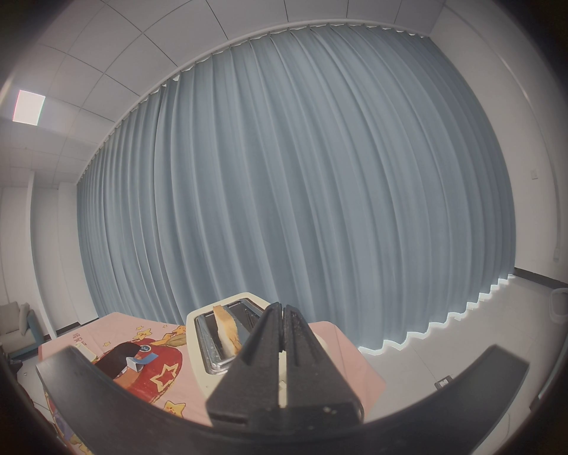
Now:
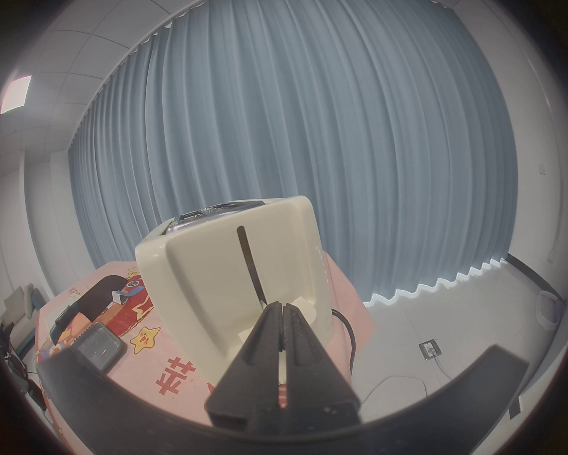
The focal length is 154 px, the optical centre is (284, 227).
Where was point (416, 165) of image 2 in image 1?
[412, 212]
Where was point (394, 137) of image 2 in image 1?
[390, 189]
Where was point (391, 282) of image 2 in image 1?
[401, 327]
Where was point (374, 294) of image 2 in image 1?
[385, 340]
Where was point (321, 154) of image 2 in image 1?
[322, 213]
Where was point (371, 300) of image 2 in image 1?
[382, 346]
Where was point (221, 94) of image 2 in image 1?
[226, 157]
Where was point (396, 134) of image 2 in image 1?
[391, 186]
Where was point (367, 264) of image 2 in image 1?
[375, 314]
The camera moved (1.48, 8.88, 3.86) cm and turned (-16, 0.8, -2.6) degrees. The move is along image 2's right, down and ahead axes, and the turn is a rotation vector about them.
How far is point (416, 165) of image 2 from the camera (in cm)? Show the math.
In image 1: (412, 212)
Lens distortion: too large to triangulate
Estimated depth ≈ 66.8 cm
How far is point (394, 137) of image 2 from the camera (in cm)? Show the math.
In image 1: (390, 189)
Lens distortion: too large to triangulate
Estimated depth ≈ 62.5 cm
